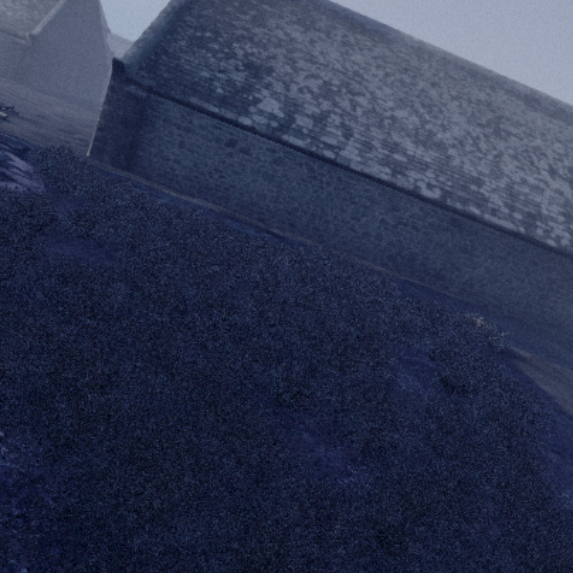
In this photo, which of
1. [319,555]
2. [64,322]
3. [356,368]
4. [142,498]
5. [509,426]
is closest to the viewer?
[142,498]

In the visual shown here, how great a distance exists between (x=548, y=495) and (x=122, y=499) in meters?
4.75

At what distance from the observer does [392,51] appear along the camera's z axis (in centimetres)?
1916

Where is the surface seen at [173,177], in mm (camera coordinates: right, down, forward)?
(-3938, -3798, 15357)

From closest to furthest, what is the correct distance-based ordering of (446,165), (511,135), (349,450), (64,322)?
(64,322) < (349,450) < (446,165) < (511,135)

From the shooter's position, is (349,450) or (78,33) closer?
(349,450)

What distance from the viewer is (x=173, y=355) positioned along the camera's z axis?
4.67 m

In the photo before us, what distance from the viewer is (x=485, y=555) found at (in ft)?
12.8

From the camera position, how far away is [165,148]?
15.0 meters

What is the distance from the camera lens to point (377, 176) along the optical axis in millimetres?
15448

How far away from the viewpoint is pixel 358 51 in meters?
18.3

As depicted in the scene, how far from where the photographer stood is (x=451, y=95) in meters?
19.0

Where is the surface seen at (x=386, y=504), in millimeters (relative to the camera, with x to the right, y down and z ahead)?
(842, 1845, 4062)

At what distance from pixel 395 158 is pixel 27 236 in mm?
12964

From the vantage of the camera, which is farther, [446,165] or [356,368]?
[446,165]

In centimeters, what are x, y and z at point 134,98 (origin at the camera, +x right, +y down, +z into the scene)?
(-497, -613, 1414)

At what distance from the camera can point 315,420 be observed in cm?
521

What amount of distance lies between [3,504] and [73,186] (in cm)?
843

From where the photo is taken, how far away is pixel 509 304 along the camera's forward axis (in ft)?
56.8

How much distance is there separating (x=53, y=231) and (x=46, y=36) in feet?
96.6

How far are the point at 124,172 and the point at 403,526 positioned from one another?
1380 cm

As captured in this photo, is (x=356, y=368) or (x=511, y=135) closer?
(x=356, y=368)

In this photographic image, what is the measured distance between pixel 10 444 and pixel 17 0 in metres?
36.4
